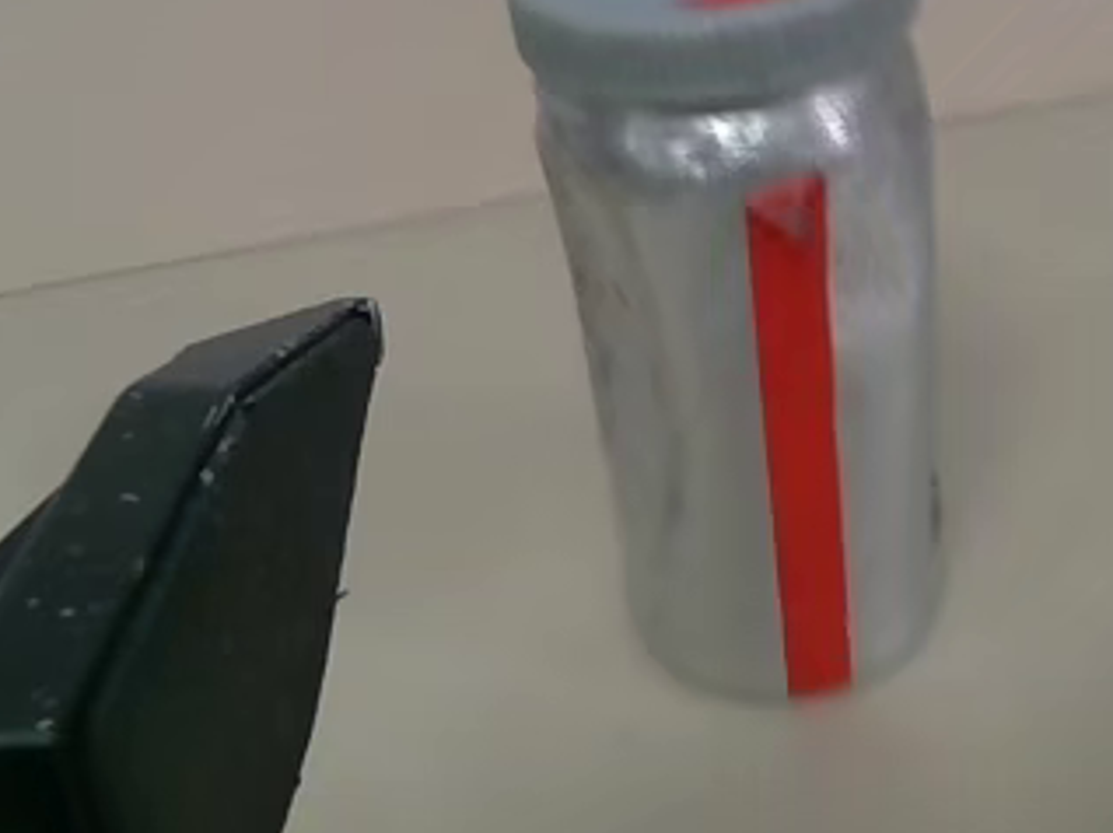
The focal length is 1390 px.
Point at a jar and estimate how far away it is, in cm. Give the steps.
Position in the image: (754, 372)
Opposite edges: (577, 311), (932, 266)
Apparent size = √((932 − 577)² + (311 − 266)²) = 358 px
Actual size ≈ 4.7 cm
Distance from the camera = focal length × actual size ÷ apparent size = 1390 × 4.7 ÷ 358 = 18.2 cm
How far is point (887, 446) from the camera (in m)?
0.189
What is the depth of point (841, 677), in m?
0.200
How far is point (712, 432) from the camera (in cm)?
18.4
